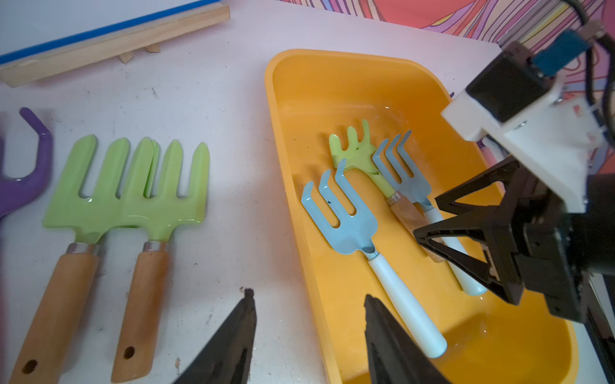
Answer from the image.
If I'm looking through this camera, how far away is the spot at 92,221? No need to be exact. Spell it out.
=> eighteen centimetres
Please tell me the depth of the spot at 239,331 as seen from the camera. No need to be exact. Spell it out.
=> seven centimetres
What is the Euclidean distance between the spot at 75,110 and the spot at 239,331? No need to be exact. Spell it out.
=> twenty-eight centimetres
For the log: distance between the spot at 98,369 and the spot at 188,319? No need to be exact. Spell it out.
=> six centimetres
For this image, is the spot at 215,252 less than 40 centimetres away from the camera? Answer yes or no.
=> yes
